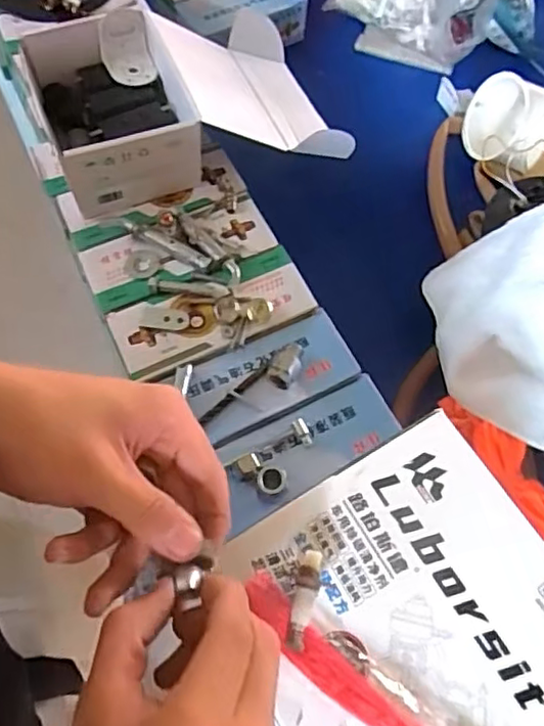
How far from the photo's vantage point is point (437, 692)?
35.9cm

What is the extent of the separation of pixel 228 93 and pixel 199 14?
0.314 meters

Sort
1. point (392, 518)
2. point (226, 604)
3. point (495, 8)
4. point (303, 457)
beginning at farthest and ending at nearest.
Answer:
point (495, 8) > point (303, 457) > point (392, 518) > point (226, 604)

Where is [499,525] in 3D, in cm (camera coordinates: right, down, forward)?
(13.6, 9.6, 39.7)

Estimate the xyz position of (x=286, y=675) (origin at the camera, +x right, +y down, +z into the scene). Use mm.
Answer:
(8, 162, 358)

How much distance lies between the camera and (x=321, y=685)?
1.167ft

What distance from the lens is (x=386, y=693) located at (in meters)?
0.353

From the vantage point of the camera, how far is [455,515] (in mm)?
397

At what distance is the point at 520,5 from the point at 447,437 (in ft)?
2.766

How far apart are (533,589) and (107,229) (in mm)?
458

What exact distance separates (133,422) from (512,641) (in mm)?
240

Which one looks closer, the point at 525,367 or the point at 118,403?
the point at 118,403

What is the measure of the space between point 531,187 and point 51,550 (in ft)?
2.191

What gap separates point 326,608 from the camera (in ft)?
1.225

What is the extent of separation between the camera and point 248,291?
57.9cm

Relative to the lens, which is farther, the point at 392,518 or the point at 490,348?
the point at 490,348

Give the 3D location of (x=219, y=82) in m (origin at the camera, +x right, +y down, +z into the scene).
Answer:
(-0.057, -0.304, 0.664)

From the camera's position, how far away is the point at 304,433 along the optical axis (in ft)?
1.759

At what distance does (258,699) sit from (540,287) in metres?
0.462

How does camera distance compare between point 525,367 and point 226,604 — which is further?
point 525,367

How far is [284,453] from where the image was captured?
1.745ft

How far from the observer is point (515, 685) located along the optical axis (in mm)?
361

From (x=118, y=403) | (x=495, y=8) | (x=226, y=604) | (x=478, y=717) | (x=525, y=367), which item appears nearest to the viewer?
(x=226, y=604)
